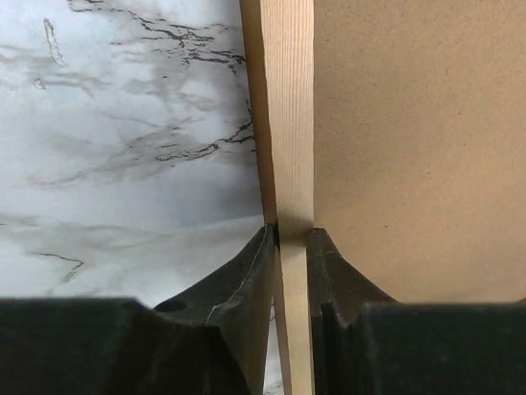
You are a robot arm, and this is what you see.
Along the gripper's forward direction, how far do the fingertips have left to the brown backing board near (464, 84)? Reply in plain English.

0.04 m along the approach axis.

What lateral offset do the fingertips have to make up to be aligned with the brown backing board near (464, 84)? Reply in plain English.

Close to 0.07 m to the right.

